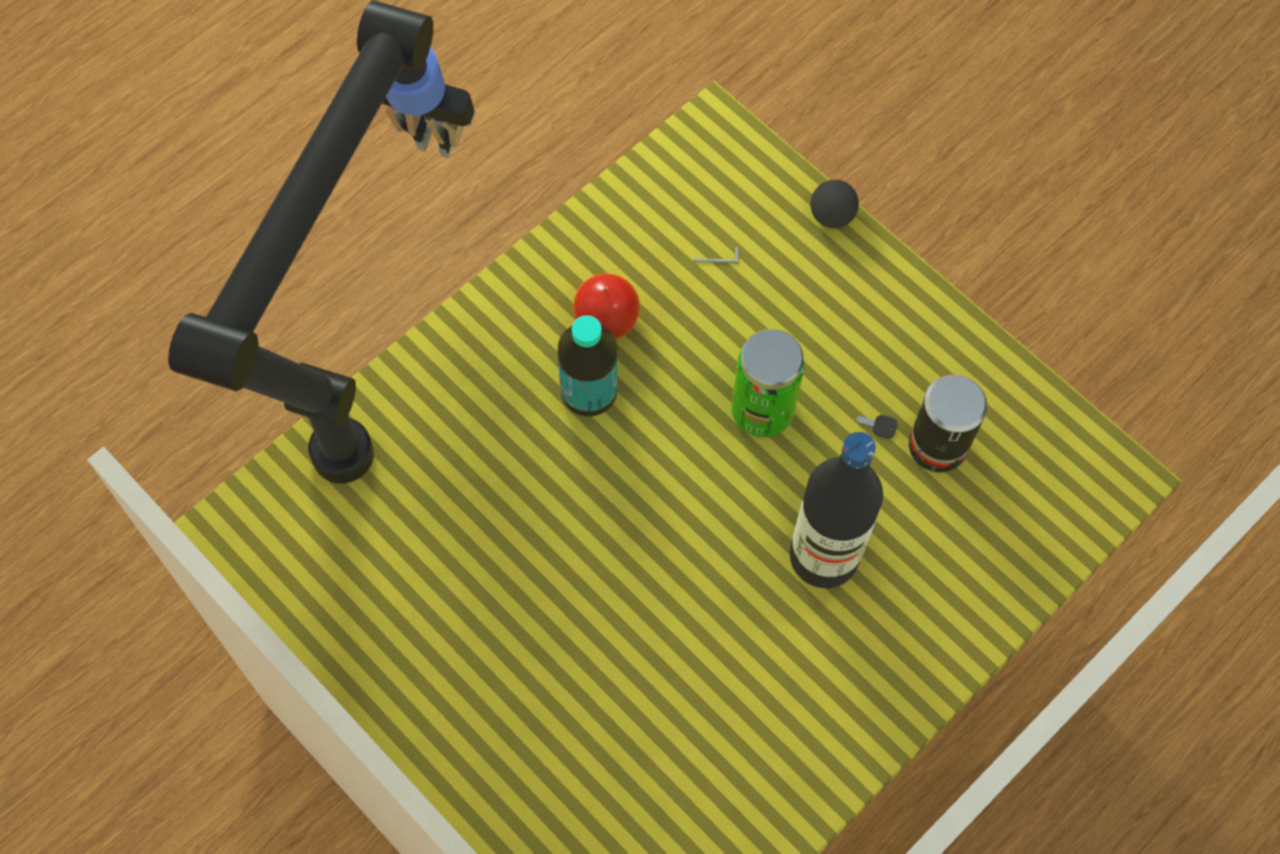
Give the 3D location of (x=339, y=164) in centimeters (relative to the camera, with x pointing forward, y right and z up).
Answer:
(154.8, -26.7, 23.3)

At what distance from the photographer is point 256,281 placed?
147.1 cm

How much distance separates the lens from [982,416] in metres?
1.820

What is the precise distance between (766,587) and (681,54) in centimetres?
140.5

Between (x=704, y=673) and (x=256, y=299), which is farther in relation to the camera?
(x=704, y=673)

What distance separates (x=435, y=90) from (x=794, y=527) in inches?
23.72

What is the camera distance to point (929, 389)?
1.832 m

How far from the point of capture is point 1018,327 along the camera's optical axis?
2.805 m

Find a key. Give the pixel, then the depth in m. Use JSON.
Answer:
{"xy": [881, 425], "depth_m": 1.942}

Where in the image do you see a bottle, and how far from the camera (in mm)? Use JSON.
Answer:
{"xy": [588, 367], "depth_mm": 1843}

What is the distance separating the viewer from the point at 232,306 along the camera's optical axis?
1455 millimetres

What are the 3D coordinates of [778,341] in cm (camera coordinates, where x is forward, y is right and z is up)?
(183.2, 14.6, 9.0)

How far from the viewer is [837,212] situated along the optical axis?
6.568ft

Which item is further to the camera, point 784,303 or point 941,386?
point 784,303

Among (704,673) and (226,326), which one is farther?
(704,673)

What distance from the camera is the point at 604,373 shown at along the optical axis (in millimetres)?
1858

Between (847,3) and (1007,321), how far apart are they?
66.5cm

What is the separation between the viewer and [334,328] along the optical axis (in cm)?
279.2

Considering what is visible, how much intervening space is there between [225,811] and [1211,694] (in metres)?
1.443
